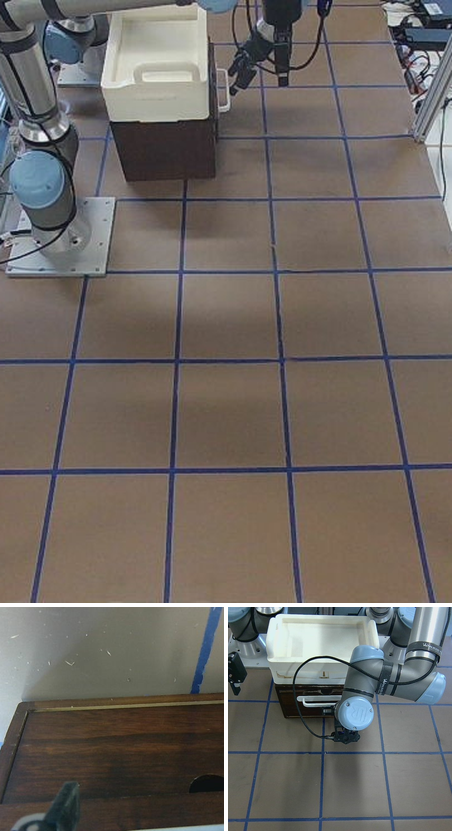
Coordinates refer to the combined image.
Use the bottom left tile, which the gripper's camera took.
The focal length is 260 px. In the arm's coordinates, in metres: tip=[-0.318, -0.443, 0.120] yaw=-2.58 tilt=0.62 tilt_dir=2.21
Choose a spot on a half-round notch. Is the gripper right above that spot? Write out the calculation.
Half-round notch: pixel (212, 783)
Where the gripper would land: (144, 661)
Offset right in the image ~ 0.047 m
Offset up in the image ~ -0.044 m
Image right, in the arm's axes = (cos(yaw), sin(yaw)) = (cos(-2.58), sin(-2.58)) = (-0.846, -0.533)
Image up, in the arm's axes = (-sin(yaw), cos(yaw)) = (0.533, -0.846)
Move = offset right * image right + offset up * image up = 0.047 * (-0.846, -0.533) + (-0.044) * (0.533, -0.846) = (-0.063, 0.012) m
New position = tip + move = (-0.318, -0.443) + (-0.063, 0.012) = (-0.381, -0.431) m
Length of the move = sqrt((-0.063)**2 + 0.012**2) = 0.064 m
Lined up (within 0.02 m)? 0.064 >= 0.02, so no
